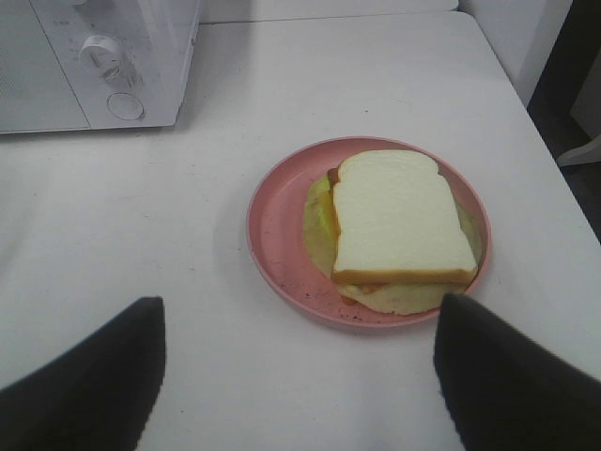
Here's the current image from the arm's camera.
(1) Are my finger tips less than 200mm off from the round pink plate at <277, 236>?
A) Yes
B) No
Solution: B
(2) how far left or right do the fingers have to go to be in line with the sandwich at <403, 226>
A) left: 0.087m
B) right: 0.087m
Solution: B
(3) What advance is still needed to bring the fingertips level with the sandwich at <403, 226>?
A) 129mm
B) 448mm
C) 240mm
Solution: C
